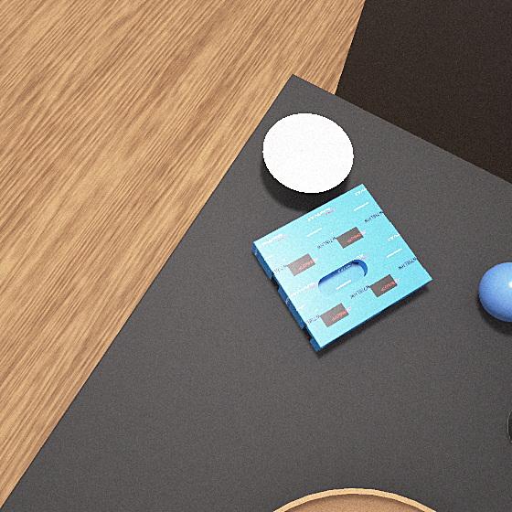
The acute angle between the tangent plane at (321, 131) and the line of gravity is 30°.
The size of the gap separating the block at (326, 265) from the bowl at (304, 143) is 1.3 cm.
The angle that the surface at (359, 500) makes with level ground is 49°.
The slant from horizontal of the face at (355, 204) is 0°.
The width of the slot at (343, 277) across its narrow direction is 2.0 cm.
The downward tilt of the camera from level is 69°.
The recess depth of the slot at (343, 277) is 1.3 cm.
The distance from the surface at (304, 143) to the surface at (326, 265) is 14.2 cm.
